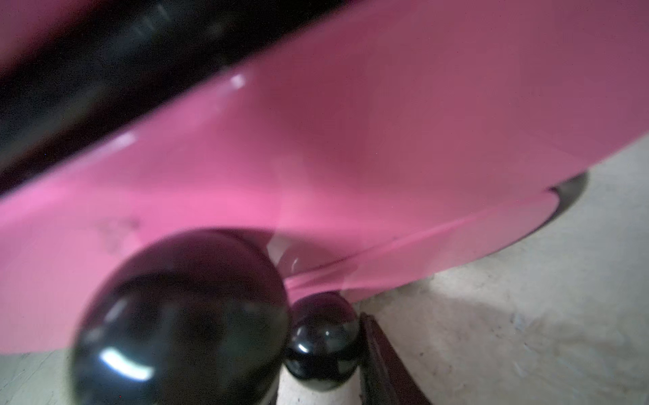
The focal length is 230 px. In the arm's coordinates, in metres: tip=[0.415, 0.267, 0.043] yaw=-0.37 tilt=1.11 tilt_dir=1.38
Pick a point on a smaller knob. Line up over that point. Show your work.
Smaller knob: pixel (322, 347)
Going straight down, the gripper lands at: (322, 330)
Gap right in the image ≈ 0.006 m
Gap up in the image ≈ -0.006 m
Image right, in the arm's axes = (cos(yaw), sin(yaw)) = (cos(-0.37), sin(-0.37)) = (0.932, -0.362)
Image up, in the arm's axes = (-sin(yaw), cos(yaw)) = (0.362, 0.932)
Move = gap right · image right + gap up · image up = 0.006 · (0.932, -0.362) + (-0.006) · (0.362, 0.932) = (0.003, -0.008) m
Goal = tip + move = (0.415, 0.267) + (0.003, -0.008) = (0.418, 0.259) m
Length of the move = √(0.003² + (-0.008)²) = 0.009 m
Lined up before moving (within 0.02 m)? 0.009 < 0.02, so yes
